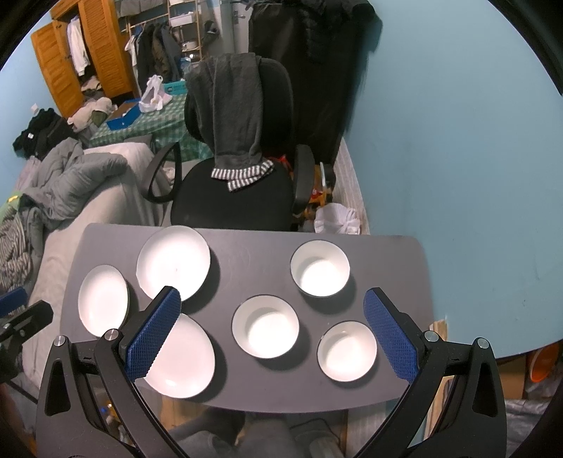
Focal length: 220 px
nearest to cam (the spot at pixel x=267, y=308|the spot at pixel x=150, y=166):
the spot at pixel x=267, y=308
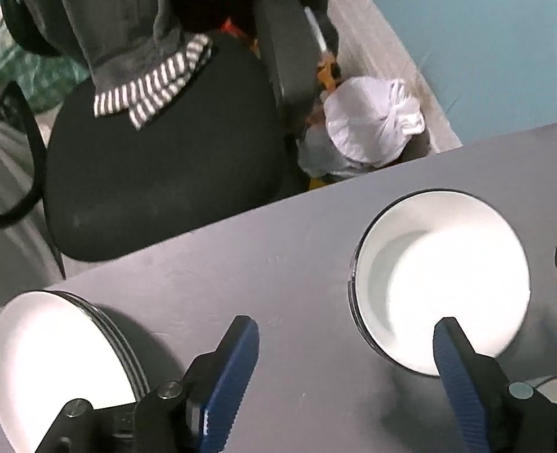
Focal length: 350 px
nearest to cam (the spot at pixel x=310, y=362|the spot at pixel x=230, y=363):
the spot at pixel x=230, y=363
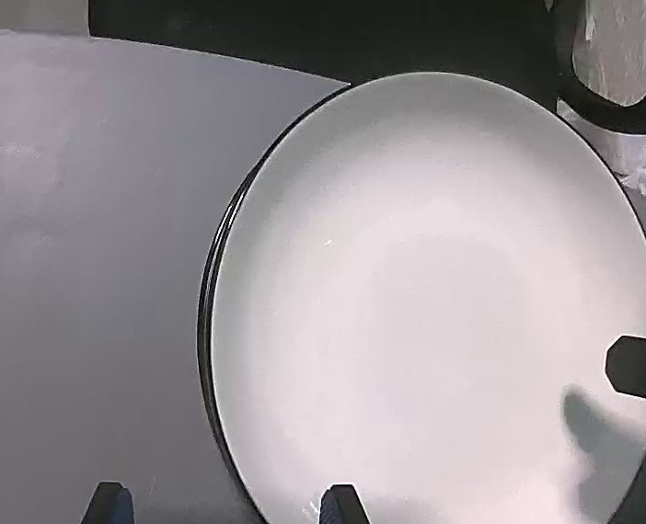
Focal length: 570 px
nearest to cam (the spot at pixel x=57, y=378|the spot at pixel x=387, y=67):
the spot at pixel x=57, y=378
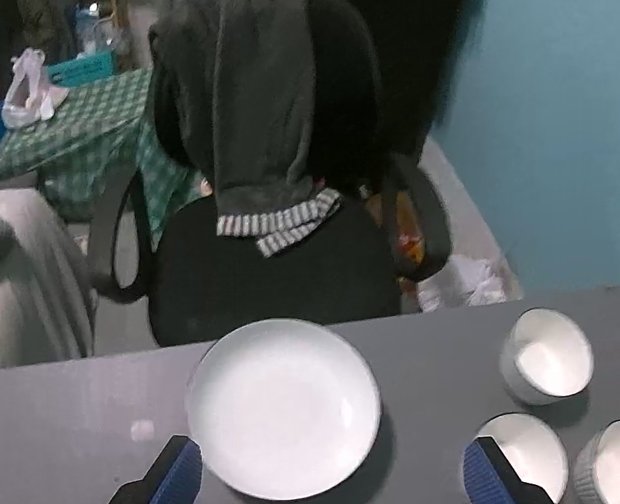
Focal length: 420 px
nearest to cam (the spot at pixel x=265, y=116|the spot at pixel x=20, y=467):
the spot at pixel x=20, y=467
